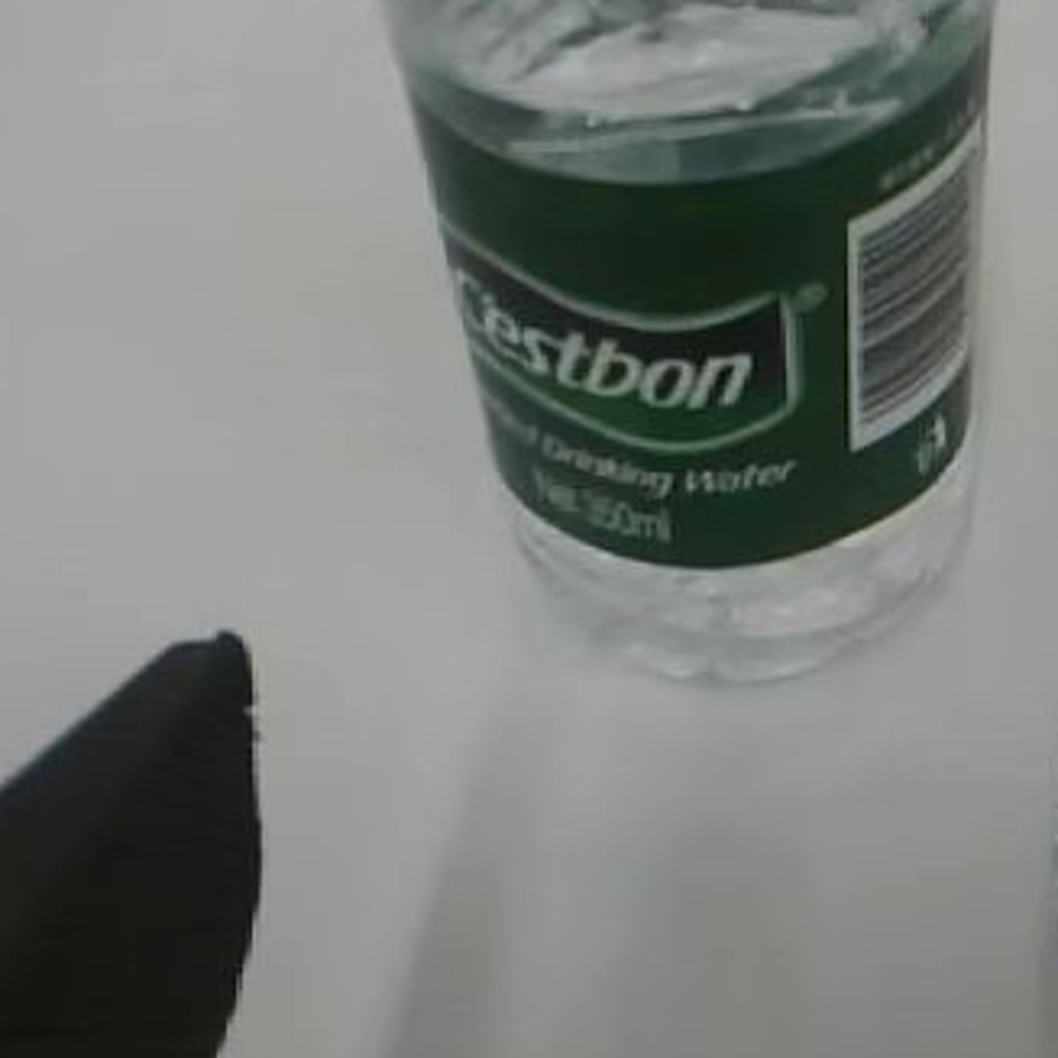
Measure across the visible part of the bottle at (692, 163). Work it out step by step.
Physical size ≈ 5.1 cm
Edges: (425, 163), (981, 163)
Apparent size = 981 - 425 = 556 px
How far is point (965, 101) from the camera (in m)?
0.135
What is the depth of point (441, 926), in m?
0.168
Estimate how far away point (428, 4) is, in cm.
13.6
